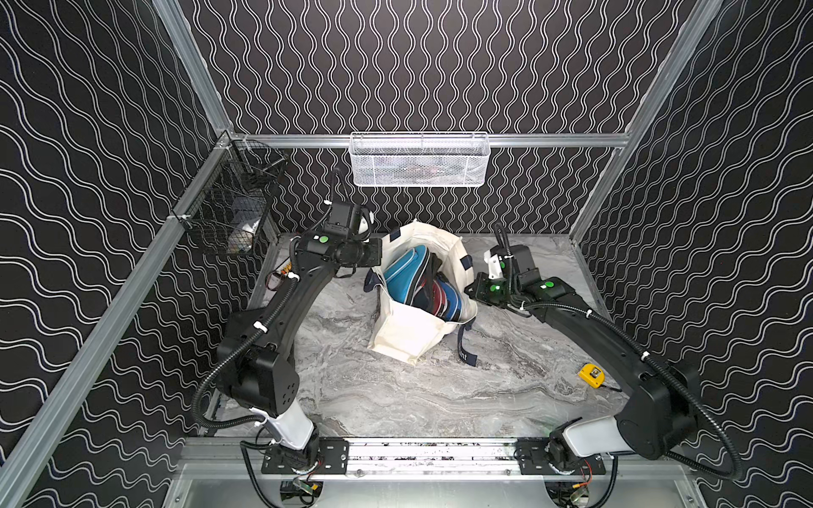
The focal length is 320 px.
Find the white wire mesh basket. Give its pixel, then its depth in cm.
(420, 158), 129.6 cm
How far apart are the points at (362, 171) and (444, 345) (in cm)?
56.3
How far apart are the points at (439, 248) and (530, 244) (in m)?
0.454
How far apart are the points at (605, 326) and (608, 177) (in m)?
0.737
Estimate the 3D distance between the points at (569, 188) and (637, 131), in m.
0.246
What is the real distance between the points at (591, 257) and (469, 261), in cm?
61.3
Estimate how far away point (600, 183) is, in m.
1.071
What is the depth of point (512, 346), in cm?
94.7
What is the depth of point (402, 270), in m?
0.884
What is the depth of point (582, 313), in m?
0.525
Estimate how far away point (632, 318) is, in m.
0.945
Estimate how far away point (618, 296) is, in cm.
102.2
